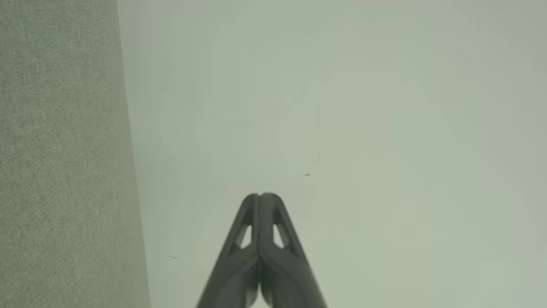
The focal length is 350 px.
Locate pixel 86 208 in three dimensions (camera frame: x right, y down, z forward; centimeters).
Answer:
(-14.2, 4.1, 24.6)

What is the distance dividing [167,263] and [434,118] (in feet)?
1.771

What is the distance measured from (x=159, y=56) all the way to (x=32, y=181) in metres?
0.369

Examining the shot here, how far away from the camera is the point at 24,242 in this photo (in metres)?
0.173

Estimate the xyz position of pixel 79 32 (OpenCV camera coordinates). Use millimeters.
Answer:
(-138, -87, 241)

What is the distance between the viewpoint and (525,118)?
1.871 feet

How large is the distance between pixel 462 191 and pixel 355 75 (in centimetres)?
28.1

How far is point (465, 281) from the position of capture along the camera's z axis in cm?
65.8

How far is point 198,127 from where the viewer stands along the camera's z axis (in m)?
0.551

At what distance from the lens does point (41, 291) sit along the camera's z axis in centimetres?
18.6

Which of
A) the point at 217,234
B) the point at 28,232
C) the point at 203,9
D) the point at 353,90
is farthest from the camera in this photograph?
the point at 217,234

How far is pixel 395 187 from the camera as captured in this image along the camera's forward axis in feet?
1.950

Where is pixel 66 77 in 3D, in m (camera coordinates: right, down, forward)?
(-0.138, -0.051, 0.222)

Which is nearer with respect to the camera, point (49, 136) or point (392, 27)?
point (49, 136)

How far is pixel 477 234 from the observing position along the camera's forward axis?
0.630m

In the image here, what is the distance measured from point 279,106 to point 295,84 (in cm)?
4.1

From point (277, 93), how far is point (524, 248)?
56.2cm

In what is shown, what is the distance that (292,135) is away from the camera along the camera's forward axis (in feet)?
1.845

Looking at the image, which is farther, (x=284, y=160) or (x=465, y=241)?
(x=465, y=241)

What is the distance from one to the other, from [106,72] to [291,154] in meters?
0.339

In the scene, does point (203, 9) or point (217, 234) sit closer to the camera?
point (203, 9)

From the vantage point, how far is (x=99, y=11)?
27.5cm

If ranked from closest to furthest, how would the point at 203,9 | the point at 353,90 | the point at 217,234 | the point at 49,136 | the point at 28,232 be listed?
1. the point at 28,232
2. the point at 49,136
3. the point at 203,9
4. the point at 353,90
5. the point at 217,234
